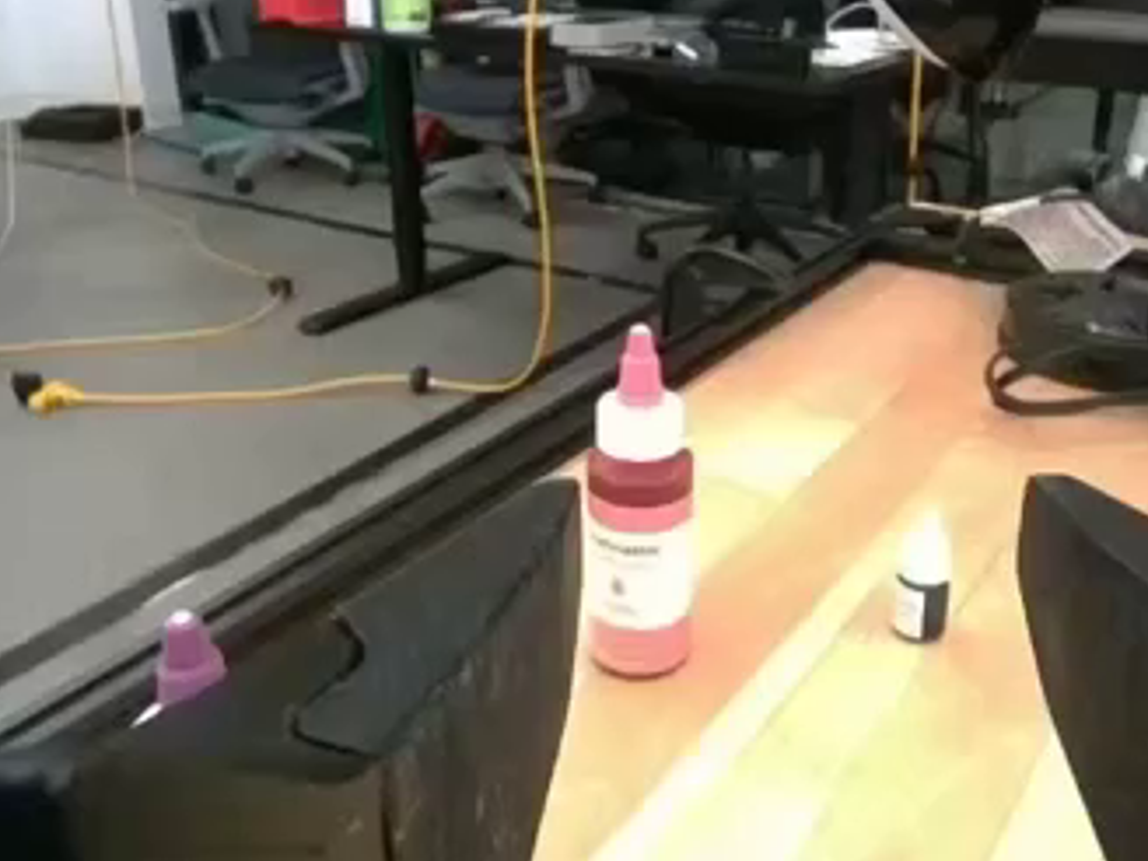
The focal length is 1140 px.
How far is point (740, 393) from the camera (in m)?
0.603
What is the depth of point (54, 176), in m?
4.231
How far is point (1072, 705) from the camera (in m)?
0.094
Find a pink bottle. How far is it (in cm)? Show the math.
Location: (642, 460)
Edge pixels: (638, 327), (638, 677)
Span in pixels = 677 - 327 = 350 px
Actual span ≈ 11.9 cm
Depth = focal length × actual span / span in pixels = 1140 × 11.9 / 350 = 38.8 cm
